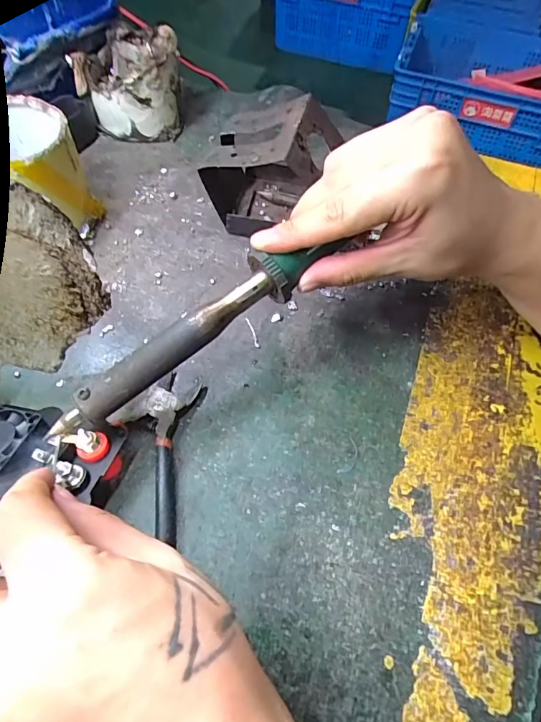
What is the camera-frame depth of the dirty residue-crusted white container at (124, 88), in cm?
41.0
